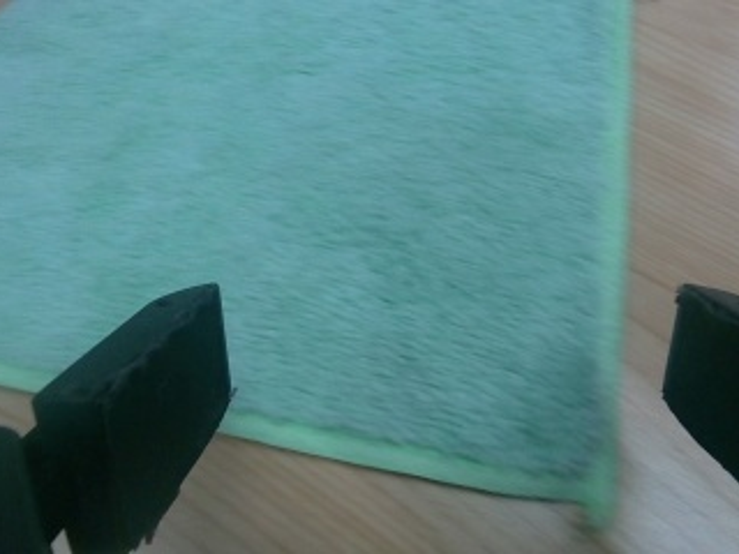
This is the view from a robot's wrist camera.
Of the spot at pixel (148,275) and the spot at pixel (211,458), the one nearer the lens is the spot at pixel (211,458).
The estimated depth of the spot at pixel (336,402) from the camera is 0.126 m.
Relative to the camera, the spot at pixel (289,185) is deeper than the spot at pixel (483,386) by 0.036 m.
